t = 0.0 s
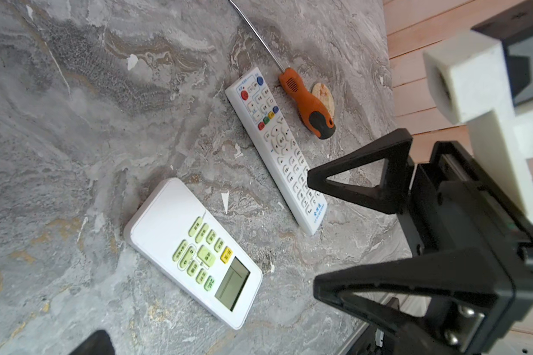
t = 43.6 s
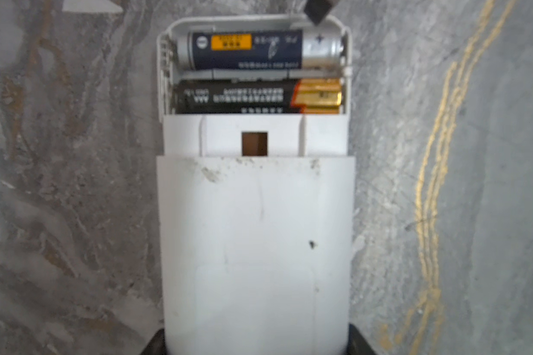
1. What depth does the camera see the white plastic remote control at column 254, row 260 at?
Depth: 77 mm.
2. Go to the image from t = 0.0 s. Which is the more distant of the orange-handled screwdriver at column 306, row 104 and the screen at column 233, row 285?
Probably the orange-handled screwdriver.
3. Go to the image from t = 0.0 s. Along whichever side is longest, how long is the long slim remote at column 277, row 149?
182 mm, roughly.
